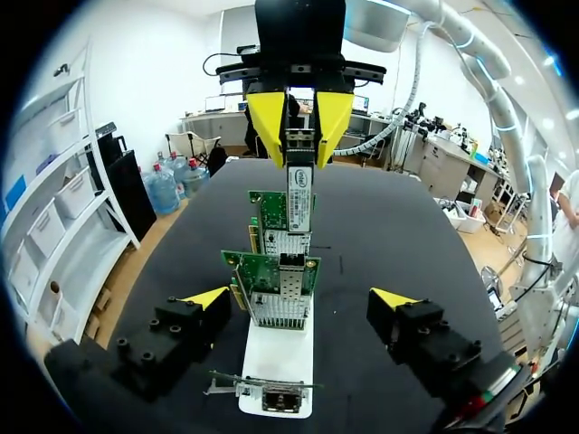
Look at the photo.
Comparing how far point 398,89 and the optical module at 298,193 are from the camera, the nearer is the optical module at 298,193.
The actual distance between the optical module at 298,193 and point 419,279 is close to 292 mm.
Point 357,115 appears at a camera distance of 2093 mm.
